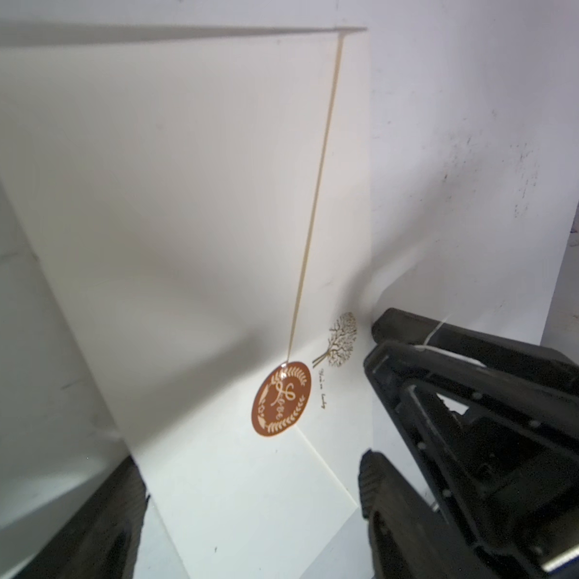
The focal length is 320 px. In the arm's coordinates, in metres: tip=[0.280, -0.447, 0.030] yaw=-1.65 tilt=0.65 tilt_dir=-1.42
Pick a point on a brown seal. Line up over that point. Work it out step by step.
Brown seal: pixel (281, 399)
Spot straight below the gripper: (223, 427)
Gap right in the picture ≈ 0.025 m
Gap up in the picture ≈ -0.001 m
Picture right, in the arm's axes = (cos(yaw), sin(yaw)) = (cos(-1.65), sin(-1.65)) = (-0.079, -0.997)
Picture up, in the arm's axes = (-sin(yaw), cos(yaw)) = (0.997, -0.079)
Move = gap right · picture right + gap up · picture up = 0.025 · (-0.079, -0.997) + (-0.001) · (0.997, -0.079) = (-0.003, -0.025) m
New position = tip + move = (0.280, -0.447) + (-0.003, -0.025) = (0.277, -0.472) m
Distance to move = √((-0.003)² + (-0.025)²) = 0.025 m
Lined up before moving (within 0.02 m)? 0.025 ≥ 0.02, so no
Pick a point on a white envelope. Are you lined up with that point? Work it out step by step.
White envelope: pixel (153, 147)
Spot straight below the gripper: (223, 427)
Gap right in the picture ≈ -0.017 m
Gap up in the picture ≈ 0.082 m
Picture right, in the arm's axes = (cos(yaw), sin(yaw)) = (cos(-1.65), sin(-1.65)) = (-0.079, -0.997)
Picture up, in the arm's axes = (-sin(yaw), cos(yaw)) = (0.997, -0.079)
Move = gap right · picture right + gap up · picture up = -0.017 · (-0.079, -0.997) + 0.082 · (0.997, -0.079) = (0.083, 0.010) m
New position = tip + move = (0.280, -0.447) + (0.083, 0.010) = (0.363, -0.437) m
Distance to move = √(0.083² + 0.010²) = 0.084 m
Lined up (within 0.02 m)? 0.084 ≥ 0.02, so no
